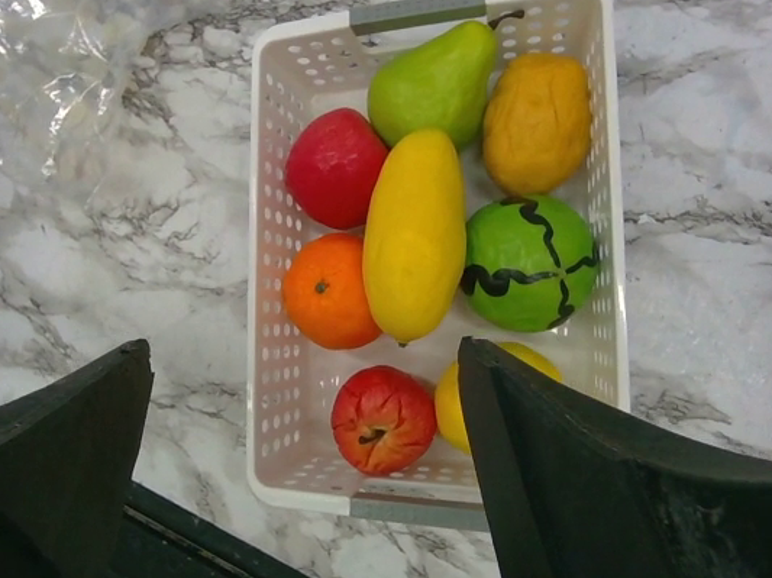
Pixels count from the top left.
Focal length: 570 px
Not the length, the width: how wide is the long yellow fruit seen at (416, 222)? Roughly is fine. 2 in
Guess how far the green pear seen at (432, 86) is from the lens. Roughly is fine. 13 in
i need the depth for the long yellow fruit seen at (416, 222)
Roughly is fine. 12 in
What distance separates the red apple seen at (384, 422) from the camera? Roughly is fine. 13 in
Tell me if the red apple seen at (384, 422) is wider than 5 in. No
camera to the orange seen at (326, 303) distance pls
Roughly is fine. 14 in
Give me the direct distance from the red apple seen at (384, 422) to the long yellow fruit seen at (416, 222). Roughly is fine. 5 in
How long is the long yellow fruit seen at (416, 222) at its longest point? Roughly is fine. 5 in
